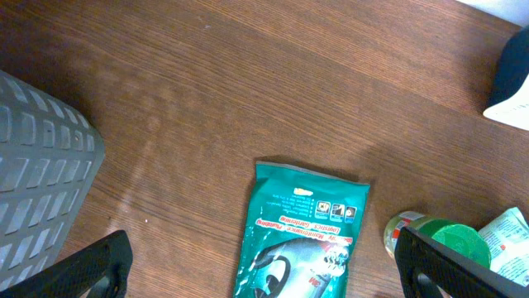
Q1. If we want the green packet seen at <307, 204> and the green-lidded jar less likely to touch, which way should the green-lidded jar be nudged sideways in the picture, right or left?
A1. right

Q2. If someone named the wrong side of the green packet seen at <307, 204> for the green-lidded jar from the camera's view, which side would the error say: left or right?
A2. left

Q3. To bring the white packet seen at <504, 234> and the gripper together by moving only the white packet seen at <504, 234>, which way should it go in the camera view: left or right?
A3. left

